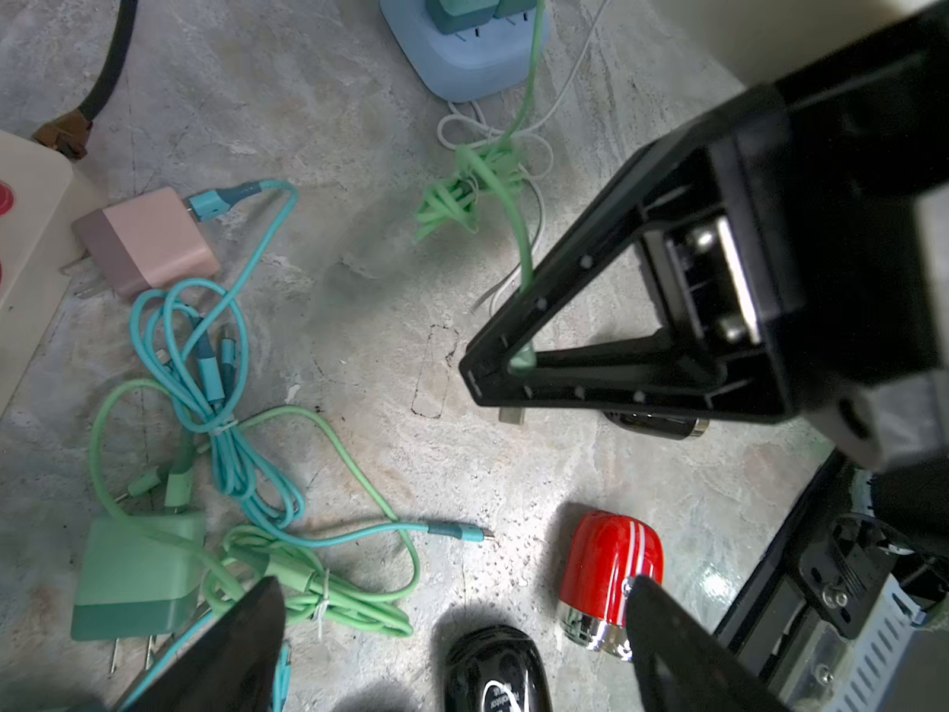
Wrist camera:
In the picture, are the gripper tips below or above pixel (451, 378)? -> below
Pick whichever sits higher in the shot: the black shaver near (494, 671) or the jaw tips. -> the jaw tips
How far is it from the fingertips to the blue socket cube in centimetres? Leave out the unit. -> 27.9
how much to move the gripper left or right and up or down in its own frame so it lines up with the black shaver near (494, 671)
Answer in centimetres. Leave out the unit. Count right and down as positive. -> 2.0, 13.1
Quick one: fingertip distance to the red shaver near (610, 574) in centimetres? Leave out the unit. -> 16.7
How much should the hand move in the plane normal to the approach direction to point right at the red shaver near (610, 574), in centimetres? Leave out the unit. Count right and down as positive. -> 8.8, 11.2
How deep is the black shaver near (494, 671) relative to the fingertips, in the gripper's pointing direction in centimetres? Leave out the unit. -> 5.1
